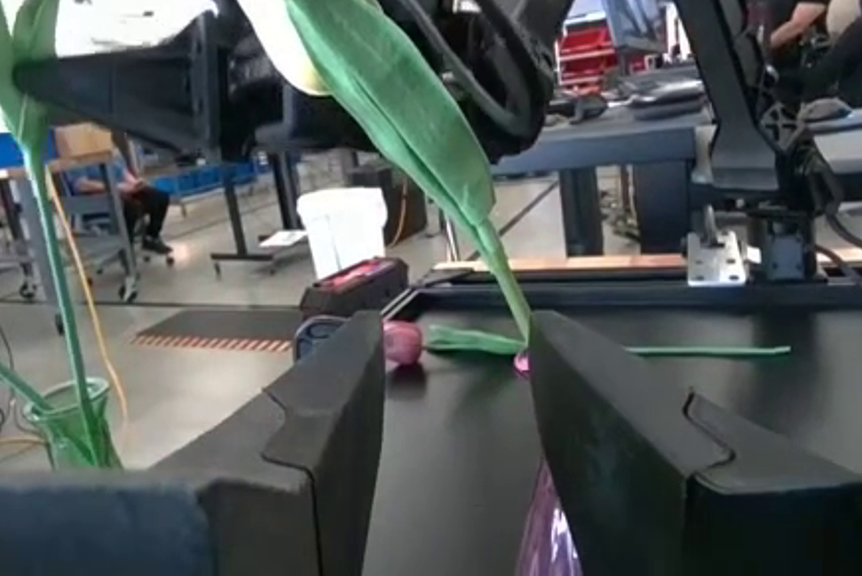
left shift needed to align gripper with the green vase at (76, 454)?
yes
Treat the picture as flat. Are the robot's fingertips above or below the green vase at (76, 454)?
above
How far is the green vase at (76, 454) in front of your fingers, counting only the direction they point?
about 131 millimeters
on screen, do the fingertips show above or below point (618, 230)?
below
